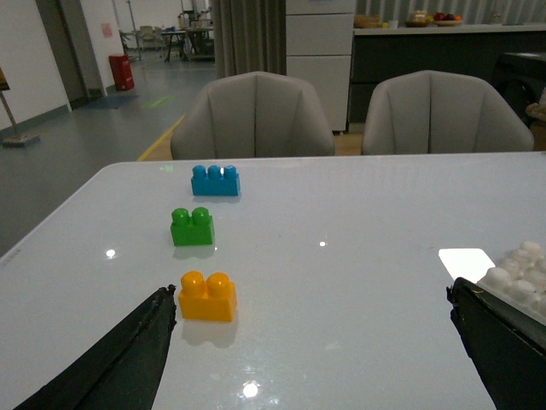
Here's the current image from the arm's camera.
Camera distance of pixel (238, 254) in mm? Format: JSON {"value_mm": 538}
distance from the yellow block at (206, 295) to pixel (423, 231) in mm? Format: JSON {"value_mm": 384}
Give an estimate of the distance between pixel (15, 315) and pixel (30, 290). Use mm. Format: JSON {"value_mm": 48}
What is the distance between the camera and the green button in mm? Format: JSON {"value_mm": null}
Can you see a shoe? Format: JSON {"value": false}
